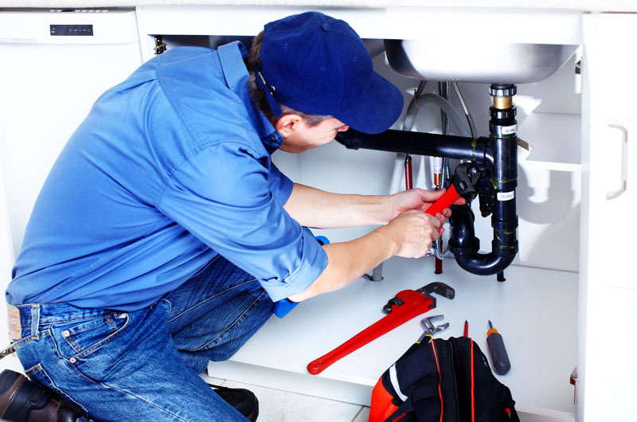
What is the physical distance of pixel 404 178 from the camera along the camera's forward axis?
1892 millimetres

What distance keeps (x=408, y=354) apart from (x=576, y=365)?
1.26 ft

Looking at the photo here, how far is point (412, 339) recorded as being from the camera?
154 centimetres

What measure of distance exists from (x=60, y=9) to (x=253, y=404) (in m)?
0.88

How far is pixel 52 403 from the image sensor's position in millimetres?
1164

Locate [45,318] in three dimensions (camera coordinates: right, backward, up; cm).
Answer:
(-44, -114, -17)

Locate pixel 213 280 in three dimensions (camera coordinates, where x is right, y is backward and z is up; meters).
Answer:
(-0.22, -1.49, -0.15)

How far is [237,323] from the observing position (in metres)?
1.51

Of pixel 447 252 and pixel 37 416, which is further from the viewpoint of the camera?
pixel 447 252

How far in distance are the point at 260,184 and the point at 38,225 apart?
0.40 meters

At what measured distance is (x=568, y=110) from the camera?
5.30 ft

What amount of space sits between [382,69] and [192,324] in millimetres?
772

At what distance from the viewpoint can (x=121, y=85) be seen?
3.60 ft

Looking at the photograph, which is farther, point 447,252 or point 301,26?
point 447,252

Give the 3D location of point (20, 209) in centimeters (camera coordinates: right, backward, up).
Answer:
(-65, -156, 0)

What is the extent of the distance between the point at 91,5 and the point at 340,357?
0.85 meters

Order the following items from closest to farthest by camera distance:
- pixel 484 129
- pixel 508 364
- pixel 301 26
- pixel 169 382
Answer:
1. pixel 301 26
2. pixel 169 382
3. pixel 508 364
4. pixel 484 129

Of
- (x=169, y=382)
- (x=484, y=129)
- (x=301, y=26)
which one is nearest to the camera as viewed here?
(x=301, y=26)

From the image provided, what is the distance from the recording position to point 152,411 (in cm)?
116

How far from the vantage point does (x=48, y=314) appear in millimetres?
1145

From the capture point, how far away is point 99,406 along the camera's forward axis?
46.7 inches

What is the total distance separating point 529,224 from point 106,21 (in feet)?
3.58

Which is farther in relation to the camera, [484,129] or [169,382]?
[484,129]
